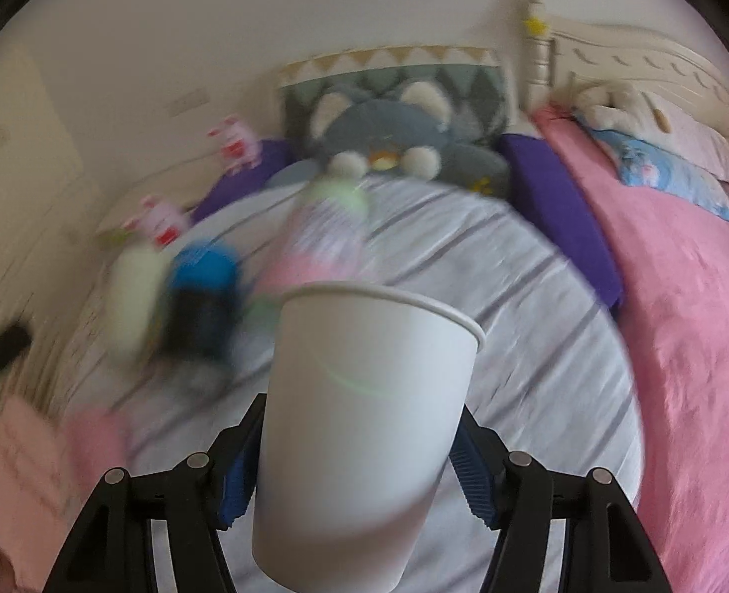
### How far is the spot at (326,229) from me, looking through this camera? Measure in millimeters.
approx. 209mm

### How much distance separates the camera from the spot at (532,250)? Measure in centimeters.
approx. 24.9cm

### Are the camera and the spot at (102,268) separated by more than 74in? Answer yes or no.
no

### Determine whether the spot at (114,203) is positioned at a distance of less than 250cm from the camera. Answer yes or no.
yes

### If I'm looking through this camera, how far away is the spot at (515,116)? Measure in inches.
approx. 28.3in

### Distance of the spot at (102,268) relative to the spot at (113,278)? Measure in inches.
approx. 53.0in

